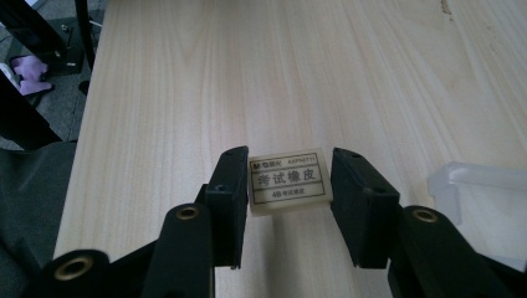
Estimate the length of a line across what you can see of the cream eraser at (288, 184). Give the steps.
Real size ≈ 1.9 cm
Edge pixels: (285, 153), (292, 210)
Size in pixels = √((292 − 285)² + (210 − 153)²) = 57 px
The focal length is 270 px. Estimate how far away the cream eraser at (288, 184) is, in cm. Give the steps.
Depth = focal length × real size ÷ size in pixels = 270 × 1.9 ÷ 57 = 9.0 cm
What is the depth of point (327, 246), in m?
0.137
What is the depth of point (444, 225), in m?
0.061
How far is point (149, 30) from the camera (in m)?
0.206
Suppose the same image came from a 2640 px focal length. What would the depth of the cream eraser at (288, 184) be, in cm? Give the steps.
Depth = focal length × real size ÷ size in pixels = 2640 × 1.9 ÷ 57 = 88.0 cm
